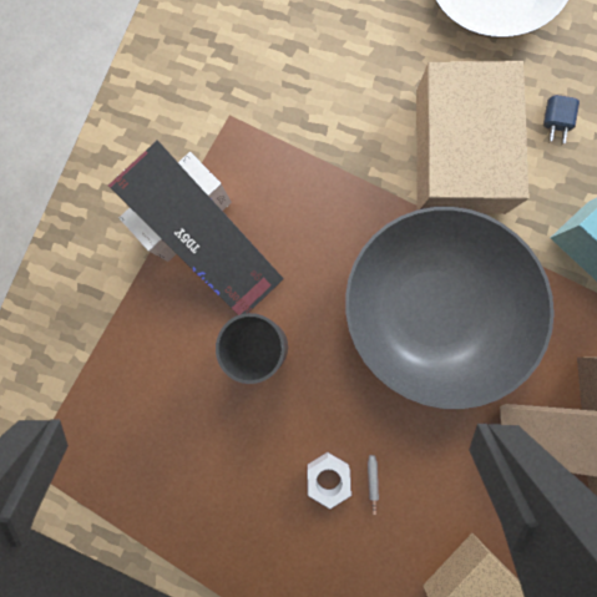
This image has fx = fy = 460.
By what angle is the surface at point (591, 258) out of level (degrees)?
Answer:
~90°
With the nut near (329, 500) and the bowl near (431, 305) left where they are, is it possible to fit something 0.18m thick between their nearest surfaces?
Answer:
no
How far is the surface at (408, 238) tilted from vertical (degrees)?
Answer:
~42°
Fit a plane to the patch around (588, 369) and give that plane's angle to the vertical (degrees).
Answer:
~0°
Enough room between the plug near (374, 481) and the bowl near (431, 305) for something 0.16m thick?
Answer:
no
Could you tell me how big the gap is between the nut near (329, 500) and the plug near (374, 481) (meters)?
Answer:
~0.02m
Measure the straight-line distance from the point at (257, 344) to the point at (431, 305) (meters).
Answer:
~0.18m
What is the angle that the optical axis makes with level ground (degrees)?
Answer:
~85°
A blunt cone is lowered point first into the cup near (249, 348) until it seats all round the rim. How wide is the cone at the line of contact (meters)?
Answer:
~0.05m
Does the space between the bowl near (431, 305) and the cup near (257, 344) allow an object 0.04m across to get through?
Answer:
yes
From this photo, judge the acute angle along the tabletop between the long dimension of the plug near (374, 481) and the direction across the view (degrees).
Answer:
~89°
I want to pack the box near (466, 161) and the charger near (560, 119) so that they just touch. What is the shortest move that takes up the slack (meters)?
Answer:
~0.04m
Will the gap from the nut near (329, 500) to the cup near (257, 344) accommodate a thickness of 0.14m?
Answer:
no
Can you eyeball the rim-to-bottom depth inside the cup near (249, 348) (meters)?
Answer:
~0.08m
